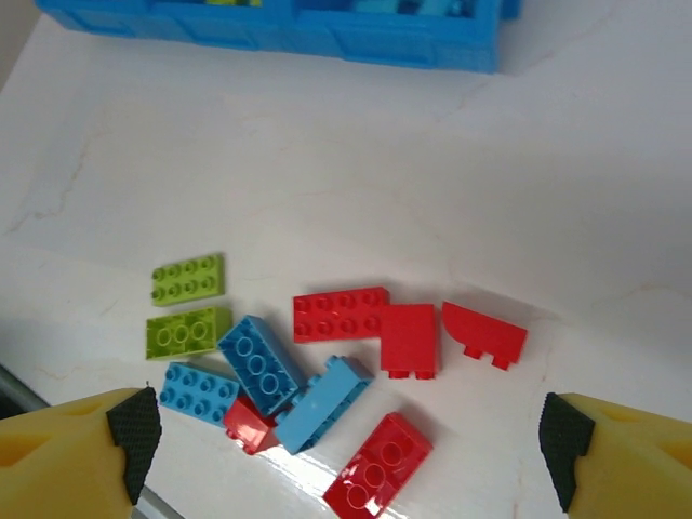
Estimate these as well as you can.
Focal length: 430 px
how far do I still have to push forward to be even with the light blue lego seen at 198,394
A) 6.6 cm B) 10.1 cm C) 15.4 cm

C

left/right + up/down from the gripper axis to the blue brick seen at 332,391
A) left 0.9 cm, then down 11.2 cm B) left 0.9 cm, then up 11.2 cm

A

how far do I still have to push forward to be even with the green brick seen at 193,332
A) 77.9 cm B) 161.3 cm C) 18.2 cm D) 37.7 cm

C

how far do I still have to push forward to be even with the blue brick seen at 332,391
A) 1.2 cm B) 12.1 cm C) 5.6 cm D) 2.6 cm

B

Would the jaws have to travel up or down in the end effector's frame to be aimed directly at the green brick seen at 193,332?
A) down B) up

A

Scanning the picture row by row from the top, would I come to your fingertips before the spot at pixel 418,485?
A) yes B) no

A

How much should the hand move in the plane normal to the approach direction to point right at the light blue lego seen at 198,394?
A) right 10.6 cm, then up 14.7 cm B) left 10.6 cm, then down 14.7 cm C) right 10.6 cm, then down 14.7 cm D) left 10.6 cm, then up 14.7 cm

B

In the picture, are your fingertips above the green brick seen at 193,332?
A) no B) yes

A

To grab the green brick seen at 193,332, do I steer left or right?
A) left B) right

A

